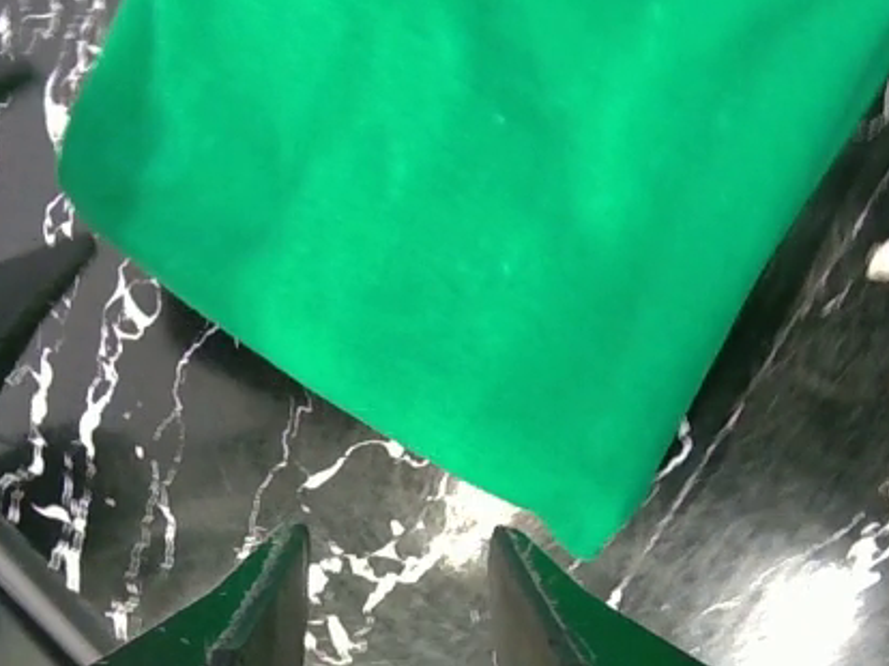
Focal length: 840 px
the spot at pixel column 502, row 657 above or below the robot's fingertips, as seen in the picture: below
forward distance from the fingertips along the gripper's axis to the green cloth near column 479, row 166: 4.3 in
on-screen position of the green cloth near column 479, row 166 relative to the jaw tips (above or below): above
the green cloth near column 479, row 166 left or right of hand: right
